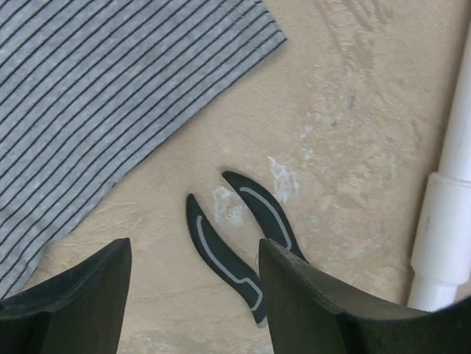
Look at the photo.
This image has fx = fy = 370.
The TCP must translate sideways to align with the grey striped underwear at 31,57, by 0.085 meters to the left.
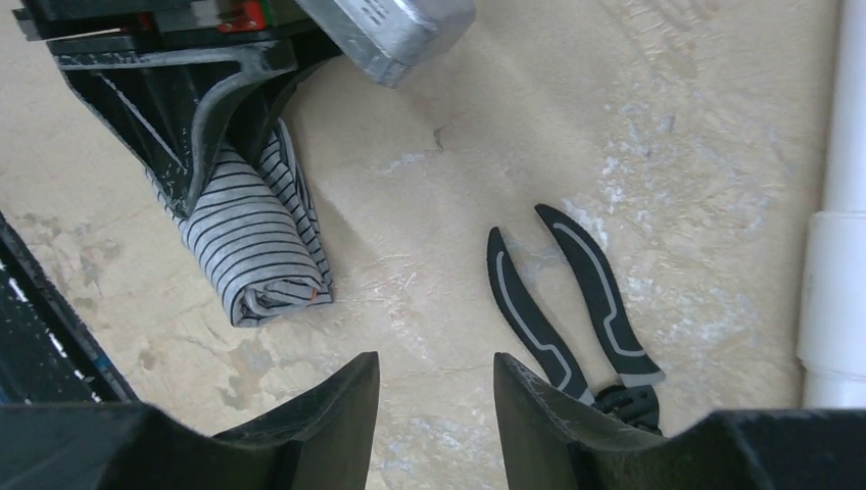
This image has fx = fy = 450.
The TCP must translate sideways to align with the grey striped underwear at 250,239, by 0.086 meters to the left.
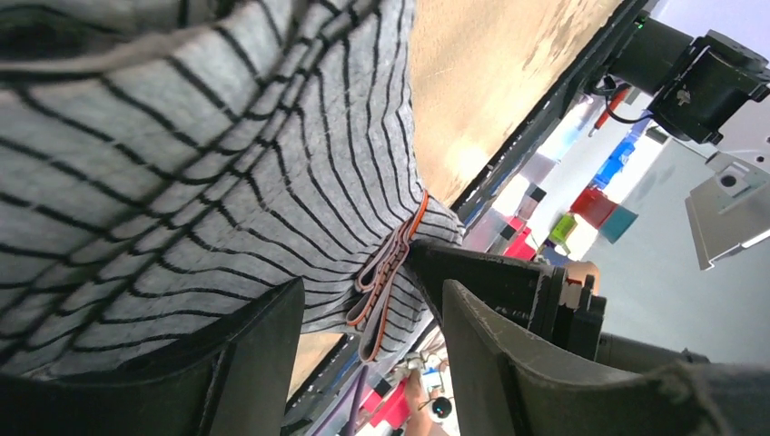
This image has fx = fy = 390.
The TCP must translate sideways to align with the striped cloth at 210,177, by 0.026 meters to the left.
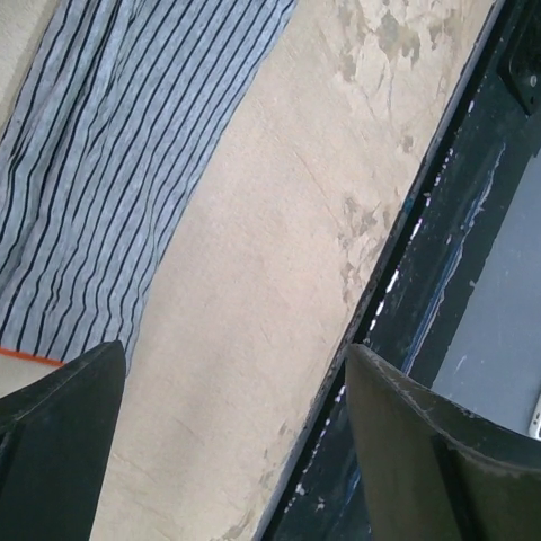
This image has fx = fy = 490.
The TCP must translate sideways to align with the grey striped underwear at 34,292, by 0.090 meters to the left.
